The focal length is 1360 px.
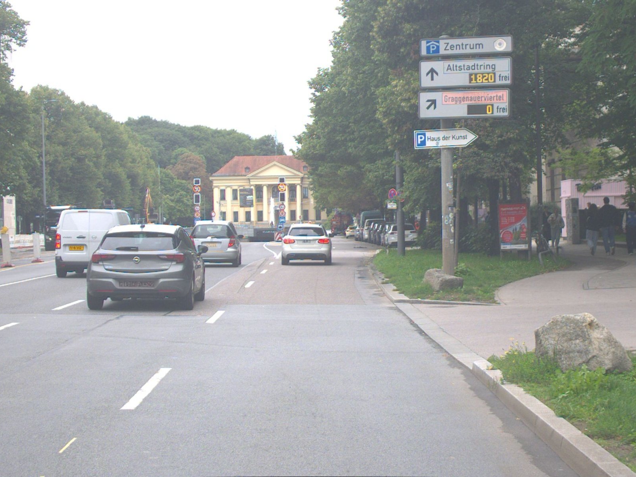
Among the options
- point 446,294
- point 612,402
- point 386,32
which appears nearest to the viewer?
point 612,402

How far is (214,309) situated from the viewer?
80.0ft

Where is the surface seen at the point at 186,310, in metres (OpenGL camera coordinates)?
(-2.33, -1.26, -24.18)

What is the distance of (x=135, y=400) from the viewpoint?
462 inches

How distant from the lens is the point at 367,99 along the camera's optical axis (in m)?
43.7

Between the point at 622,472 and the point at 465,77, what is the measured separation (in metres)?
18.6

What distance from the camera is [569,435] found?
29.7 ft

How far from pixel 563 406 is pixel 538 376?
128cm

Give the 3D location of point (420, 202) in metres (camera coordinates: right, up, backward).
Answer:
(3.02, 1.04, -40.23)

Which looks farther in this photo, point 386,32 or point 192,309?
point 386,32

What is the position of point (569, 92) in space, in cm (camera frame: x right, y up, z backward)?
(774, 446, -4197)

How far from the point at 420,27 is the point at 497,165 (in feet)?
15.6

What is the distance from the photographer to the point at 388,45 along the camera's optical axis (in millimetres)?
43126

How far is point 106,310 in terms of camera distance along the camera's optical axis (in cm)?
2246

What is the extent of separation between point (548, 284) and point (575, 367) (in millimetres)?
18407

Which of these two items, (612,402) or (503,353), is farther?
(503,353)

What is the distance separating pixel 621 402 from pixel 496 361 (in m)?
5.01

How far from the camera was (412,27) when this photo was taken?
36.6 metres

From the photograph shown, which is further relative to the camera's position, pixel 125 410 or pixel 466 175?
pixel 466 175

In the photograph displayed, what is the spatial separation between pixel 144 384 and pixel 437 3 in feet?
77.9

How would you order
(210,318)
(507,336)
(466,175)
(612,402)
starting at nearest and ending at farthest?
(612,402) → (507,336) → (210,318) → (466,175)

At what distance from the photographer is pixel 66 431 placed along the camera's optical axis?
9.94 metres

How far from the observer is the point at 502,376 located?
1261cm
